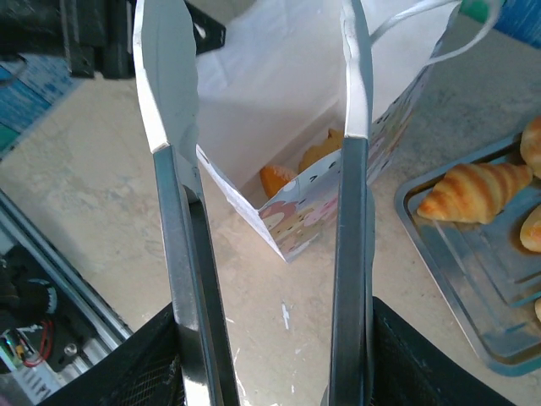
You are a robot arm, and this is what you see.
Operator: In this picture, how far from the camera is the surface at 97,107?
Robot: 576 mm.
Operator: How far are the surface at 97,107 and the surface at 309,271 from each other?
Robot: 458 mm.
Operator: Report the depth value at the surface at 411,224.
Robot: 446 mm.
Operator: Please report the distance between the lens and the surface at 517,80.
Robot: 494 mm.
